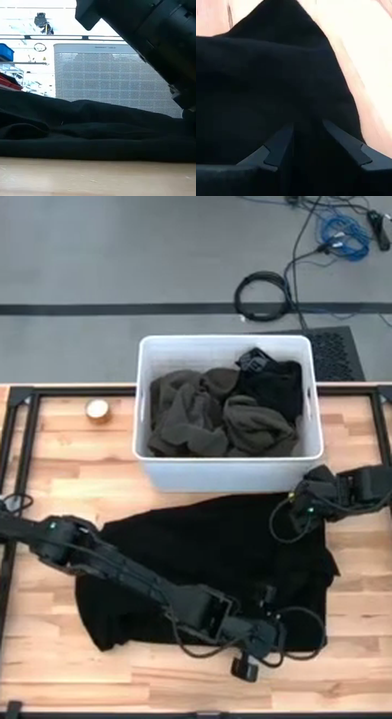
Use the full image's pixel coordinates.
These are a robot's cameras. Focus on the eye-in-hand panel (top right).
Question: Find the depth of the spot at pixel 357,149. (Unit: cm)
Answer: approximately 7.0 cm

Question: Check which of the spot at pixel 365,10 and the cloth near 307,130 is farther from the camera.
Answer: the spot at pixel 365,10

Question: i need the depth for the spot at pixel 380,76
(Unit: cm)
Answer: approximately 11.7 cm

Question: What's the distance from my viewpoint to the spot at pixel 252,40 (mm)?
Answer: approximately 137 mm

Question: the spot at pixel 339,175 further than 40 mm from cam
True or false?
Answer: true

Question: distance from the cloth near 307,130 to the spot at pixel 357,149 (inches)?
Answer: approximately 1.7 in

